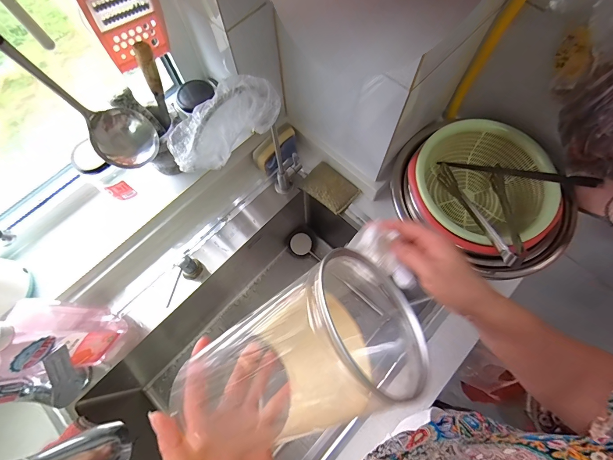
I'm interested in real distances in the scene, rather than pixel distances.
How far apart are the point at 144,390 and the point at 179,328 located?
0.520 ft

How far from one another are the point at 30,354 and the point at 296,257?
56.2 centimetres

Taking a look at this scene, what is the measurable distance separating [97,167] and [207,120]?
0.257 metres

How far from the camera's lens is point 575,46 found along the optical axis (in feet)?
1.447

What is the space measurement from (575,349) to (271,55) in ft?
1.958

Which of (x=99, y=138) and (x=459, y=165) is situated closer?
(x=99, y=138)

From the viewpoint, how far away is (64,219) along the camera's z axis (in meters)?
0.609

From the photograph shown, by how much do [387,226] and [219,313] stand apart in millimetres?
596

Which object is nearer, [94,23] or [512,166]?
[94,23]

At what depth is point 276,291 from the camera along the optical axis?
832 mm

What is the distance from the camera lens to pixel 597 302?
30.85 inches

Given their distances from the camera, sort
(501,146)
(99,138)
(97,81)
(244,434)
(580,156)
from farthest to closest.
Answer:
(97,81) → (501,146) → (99,138) → (580,156) → (244,434)

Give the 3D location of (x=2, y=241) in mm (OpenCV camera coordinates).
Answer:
(-545, 20, 547)

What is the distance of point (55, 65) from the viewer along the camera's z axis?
0.617 metres

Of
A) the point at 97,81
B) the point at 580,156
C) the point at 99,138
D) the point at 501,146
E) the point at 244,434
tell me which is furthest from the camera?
the point at 97,81

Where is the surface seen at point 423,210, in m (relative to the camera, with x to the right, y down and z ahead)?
(0.203, -0.034, 0.531)

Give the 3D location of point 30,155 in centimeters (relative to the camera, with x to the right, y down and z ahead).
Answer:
(-63.7, -17.3, 70.5)

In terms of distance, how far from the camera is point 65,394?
439mm

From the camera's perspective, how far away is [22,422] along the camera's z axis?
1.984ft

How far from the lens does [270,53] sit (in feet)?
1.758

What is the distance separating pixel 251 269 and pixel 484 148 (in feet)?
2.049

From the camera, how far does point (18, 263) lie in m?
0.549

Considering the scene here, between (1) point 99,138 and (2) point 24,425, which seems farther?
(2) point 24,425
